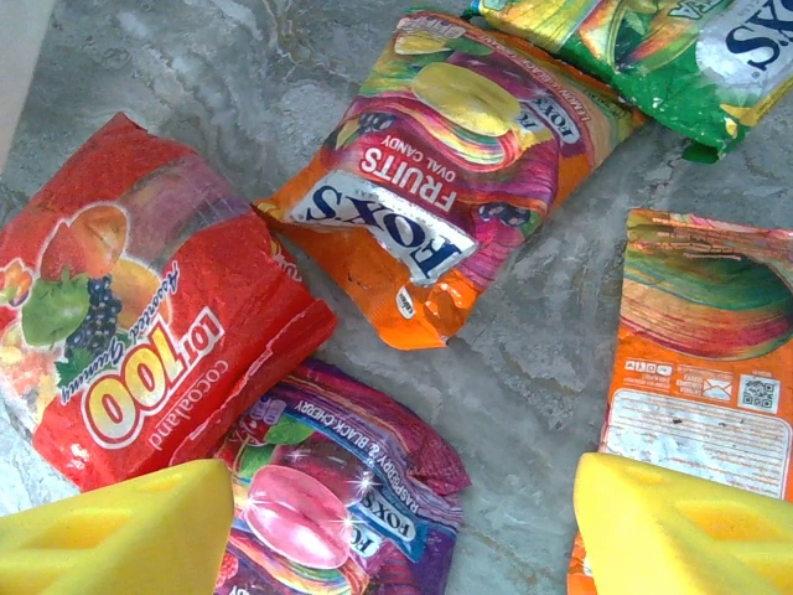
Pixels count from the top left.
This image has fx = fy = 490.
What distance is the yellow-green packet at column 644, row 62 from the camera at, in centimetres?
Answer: Approx. 20 centimetres
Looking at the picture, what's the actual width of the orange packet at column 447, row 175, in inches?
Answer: Approx. 6 inches
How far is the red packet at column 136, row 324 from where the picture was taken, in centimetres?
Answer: Approx. 20 centimetres
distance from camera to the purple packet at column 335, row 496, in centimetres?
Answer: Approx. 19 centimetres
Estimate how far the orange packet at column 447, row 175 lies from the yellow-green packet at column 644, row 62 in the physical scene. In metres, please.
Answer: Approx. 0.09 metres
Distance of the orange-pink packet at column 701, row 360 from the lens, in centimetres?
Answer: Approx. 18 centimetres
